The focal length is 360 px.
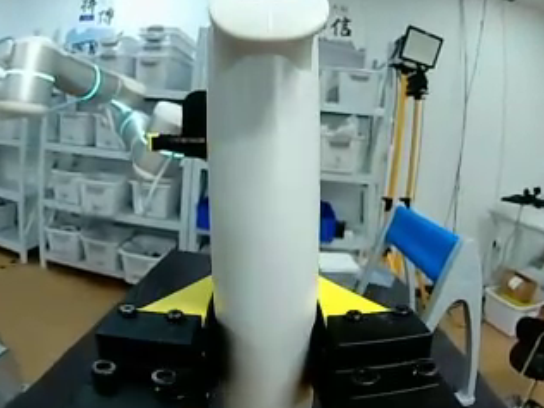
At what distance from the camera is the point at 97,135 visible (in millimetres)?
2282

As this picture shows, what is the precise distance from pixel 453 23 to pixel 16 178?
4.117 meters

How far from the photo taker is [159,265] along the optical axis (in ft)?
3.187

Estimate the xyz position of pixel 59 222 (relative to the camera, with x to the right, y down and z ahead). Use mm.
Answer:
(-1646, 201, 2491)

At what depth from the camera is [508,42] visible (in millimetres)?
2495

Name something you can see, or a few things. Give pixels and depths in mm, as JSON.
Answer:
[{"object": "pipette", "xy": [264, 212], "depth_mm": 77}]

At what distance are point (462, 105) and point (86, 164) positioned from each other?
10.132 feet

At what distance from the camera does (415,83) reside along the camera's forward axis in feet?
6.864

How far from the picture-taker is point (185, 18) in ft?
8.385

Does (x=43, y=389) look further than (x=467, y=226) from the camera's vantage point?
No

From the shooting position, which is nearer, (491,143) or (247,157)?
(247,157)

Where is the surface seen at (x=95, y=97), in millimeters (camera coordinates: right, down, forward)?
(-488, -280, 884)

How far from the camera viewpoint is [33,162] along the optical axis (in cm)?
255.4

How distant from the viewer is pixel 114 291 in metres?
2.282

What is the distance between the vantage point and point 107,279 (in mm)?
2435

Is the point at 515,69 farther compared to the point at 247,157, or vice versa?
the point at 515,69

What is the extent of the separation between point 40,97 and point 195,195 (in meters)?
1.604

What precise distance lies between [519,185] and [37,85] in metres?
3.399
